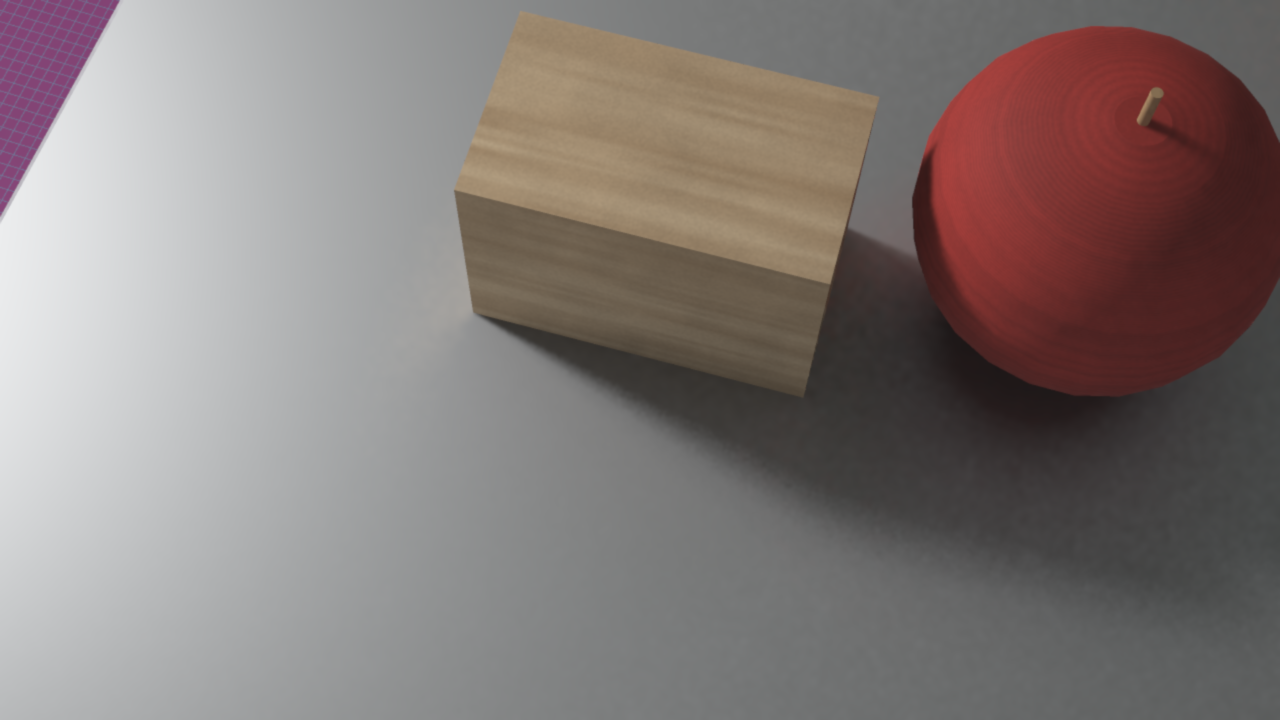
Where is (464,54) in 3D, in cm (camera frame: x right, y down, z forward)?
(-4.4, -7.7, 45.9)

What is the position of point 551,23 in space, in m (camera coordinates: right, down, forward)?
(-0.019, -0.073, 0.394)

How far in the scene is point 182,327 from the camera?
426 mm

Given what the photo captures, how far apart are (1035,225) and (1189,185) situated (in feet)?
0.102

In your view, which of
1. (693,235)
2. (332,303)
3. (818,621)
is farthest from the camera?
(332,303)

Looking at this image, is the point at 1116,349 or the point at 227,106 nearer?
the point at 1116,349

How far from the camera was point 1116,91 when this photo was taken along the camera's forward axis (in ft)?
1.210

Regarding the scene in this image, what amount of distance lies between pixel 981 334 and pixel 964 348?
0.038m

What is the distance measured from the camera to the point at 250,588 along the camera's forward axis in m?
0.399

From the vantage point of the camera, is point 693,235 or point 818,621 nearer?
point 693,235

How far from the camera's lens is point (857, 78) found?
45.8 cm

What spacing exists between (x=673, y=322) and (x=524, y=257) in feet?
0.120

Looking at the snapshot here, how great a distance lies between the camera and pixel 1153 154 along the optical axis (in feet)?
1.190

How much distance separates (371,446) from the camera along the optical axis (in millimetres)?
414

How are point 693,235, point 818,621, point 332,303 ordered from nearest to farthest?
point 693,235 → point 818,621 → point 332,303

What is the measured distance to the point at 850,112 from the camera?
386 mm

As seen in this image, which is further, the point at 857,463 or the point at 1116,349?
the point at 857,463

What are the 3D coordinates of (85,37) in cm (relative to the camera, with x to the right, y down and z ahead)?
(-41.5, -24.1, 135.7)

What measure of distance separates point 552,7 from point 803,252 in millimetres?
129

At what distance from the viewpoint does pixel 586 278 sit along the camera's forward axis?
396mm

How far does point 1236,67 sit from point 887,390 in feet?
0.427

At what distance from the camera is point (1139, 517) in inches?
16.11
